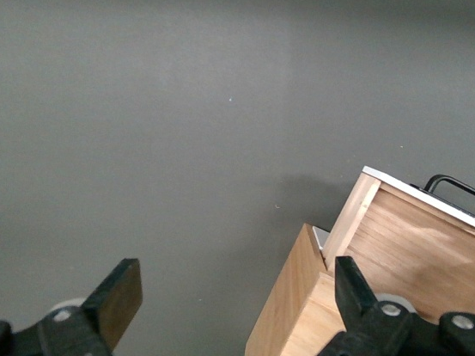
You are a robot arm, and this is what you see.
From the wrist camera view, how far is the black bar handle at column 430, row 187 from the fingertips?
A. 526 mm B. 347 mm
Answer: B. 347 mm
